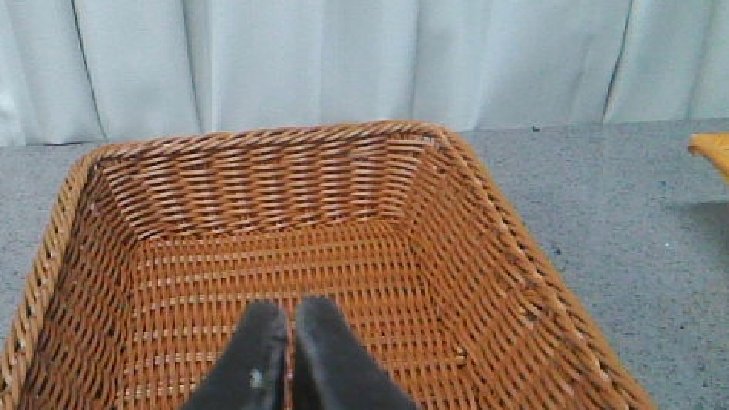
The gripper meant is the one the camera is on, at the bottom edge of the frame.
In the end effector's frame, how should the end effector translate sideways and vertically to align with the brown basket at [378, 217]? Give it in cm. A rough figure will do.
7 cm right, then 13 cm down

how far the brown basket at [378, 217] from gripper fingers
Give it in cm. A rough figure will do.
Approx. 38 cm

